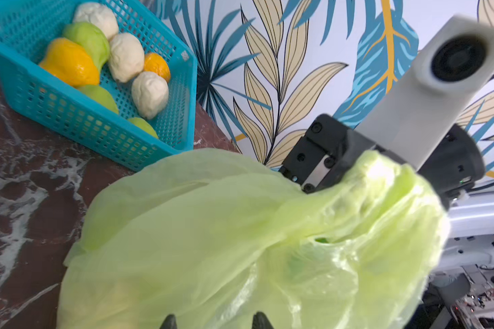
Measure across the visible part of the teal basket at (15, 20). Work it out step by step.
True size ≈ 30.8 cm
Opposite edges: (0, 80), (196, 80)
Size in the image = 196 - 0 = 196 px
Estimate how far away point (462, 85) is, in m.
0.126
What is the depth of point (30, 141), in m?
0.300
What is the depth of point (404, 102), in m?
0.147
